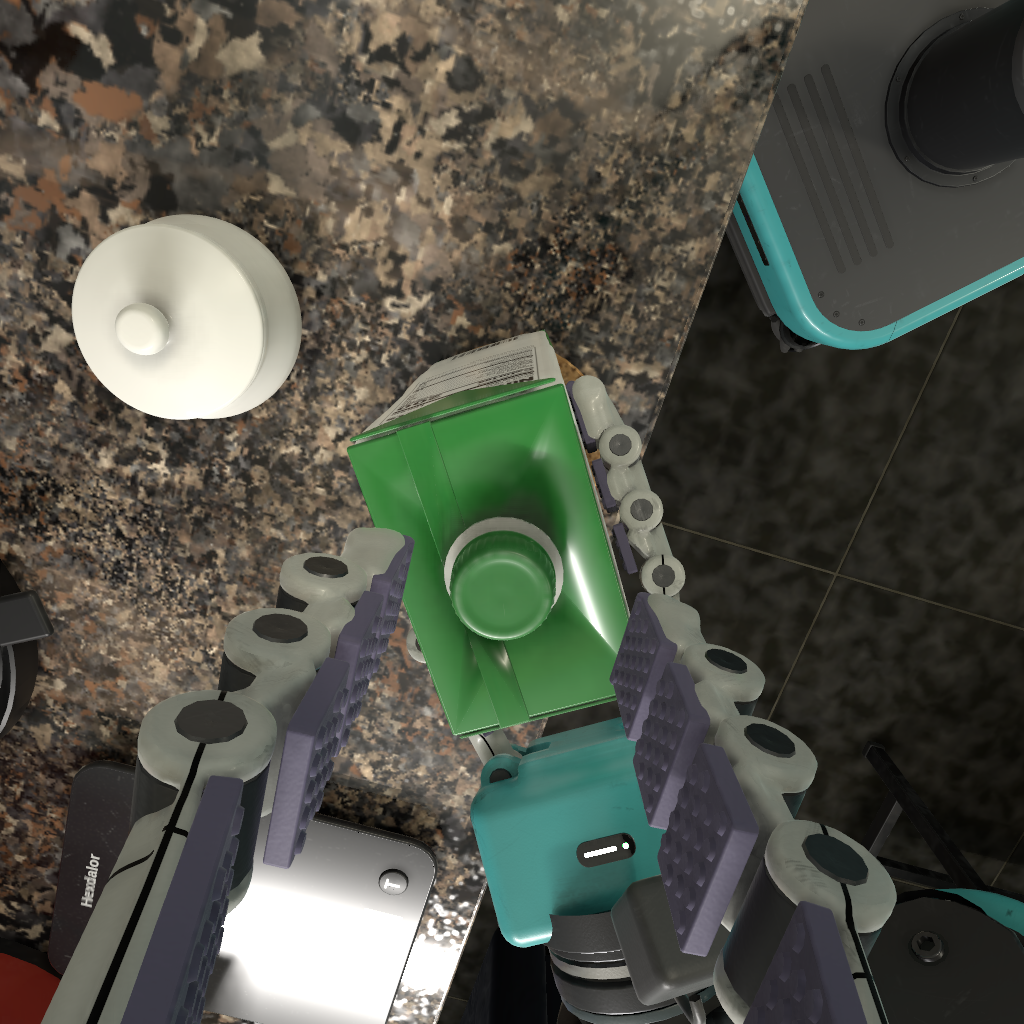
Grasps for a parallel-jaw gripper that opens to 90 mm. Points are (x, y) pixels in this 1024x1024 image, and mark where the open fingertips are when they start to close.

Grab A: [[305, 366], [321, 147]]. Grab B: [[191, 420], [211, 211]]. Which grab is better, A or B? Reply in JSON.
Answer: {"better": "B", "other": "slips"}

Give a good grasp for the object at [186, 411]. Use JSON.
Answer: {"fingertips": [[154, 206], [190, 420]]}

